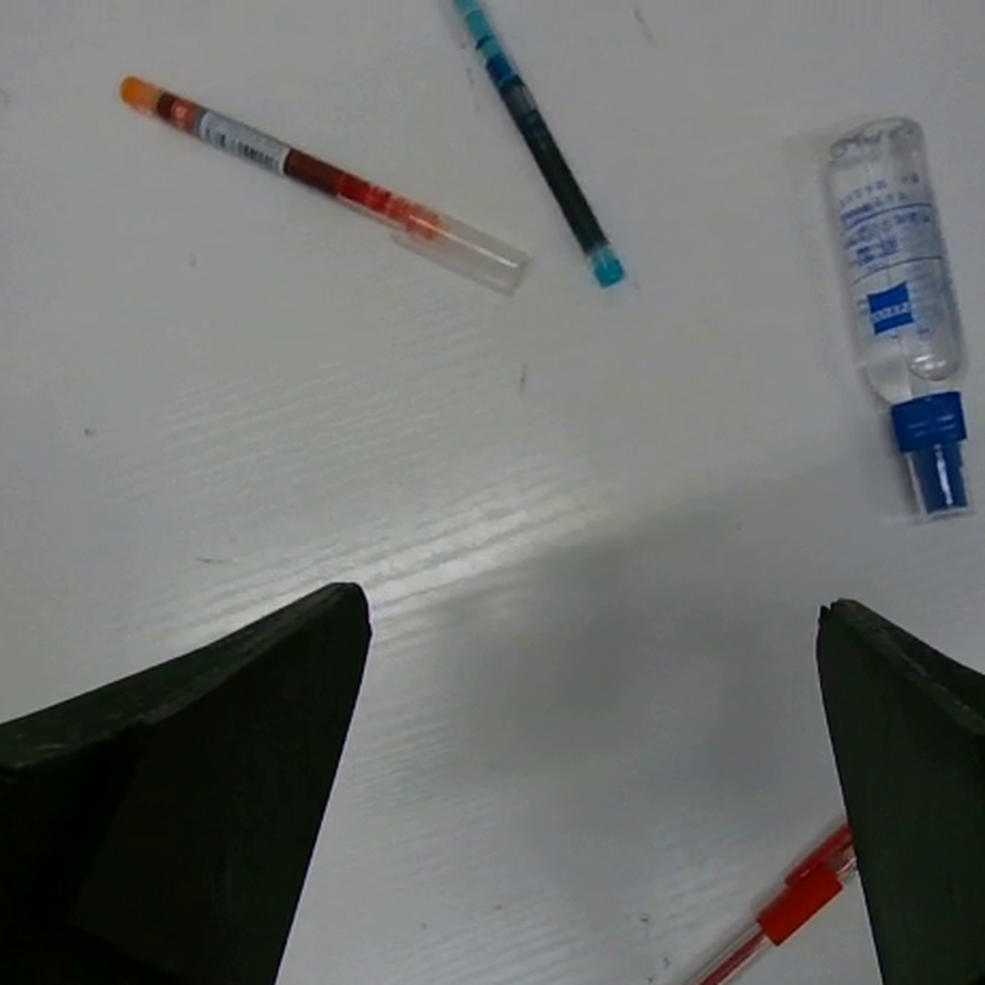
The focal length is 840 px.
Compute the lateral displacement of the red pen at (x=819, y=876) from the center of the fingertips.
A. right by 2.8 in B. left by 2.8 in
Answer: A
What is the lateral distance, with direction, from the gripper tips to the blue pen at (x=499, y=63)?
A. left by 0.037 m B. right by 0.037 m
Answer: A
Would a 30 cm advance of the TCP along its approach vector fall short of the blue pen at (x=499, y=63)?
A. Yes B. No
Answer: B
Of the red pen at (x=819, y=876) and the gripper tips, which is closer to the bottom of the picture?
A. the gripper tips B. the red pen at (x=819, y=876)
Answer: B
